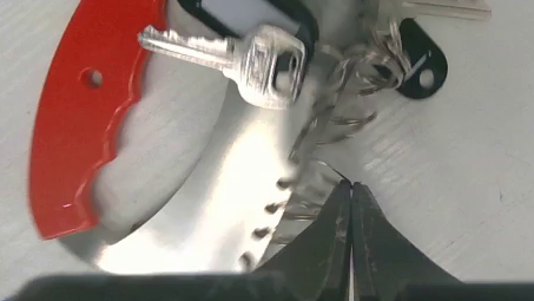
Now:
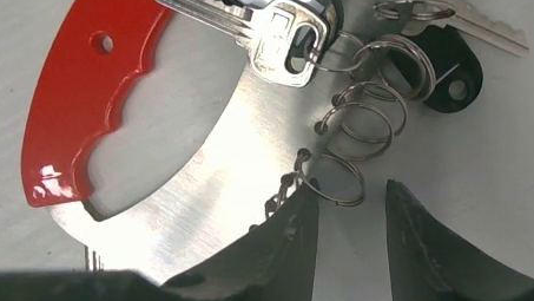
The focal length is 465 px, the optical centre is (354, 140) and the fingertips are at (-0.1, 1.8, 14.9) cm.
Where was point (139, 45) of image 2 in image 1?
[127, 76]
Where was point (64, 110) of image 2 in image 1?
[63, 146]
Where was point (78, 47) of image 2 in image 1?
[69, 85]
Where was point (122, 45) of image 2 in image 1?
[111, 78]
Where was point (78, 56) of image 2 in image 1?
[70, 93]
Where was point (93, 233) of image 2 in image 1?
[107, 256]
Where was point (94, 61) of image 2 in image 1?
[87, 96]
